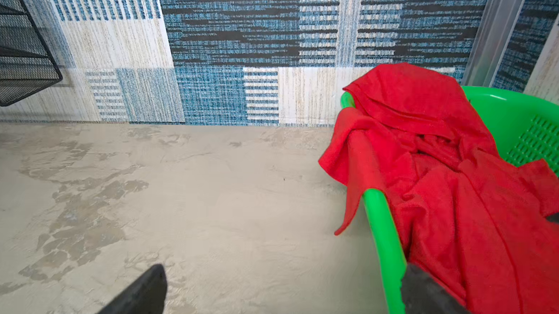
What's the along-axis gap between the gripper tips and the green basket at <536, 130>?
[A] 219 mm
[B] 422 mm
A
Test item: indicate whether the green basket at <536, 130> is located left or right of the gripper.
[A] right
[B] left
A
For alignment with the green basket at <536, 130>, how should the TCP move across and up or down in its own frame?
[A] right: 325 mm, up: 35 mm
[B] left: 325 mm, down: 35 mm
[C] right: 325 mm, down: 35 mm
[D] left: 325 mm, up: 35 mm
C
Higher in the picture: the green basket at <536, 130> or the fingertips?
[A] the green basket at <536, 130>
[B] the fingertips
A
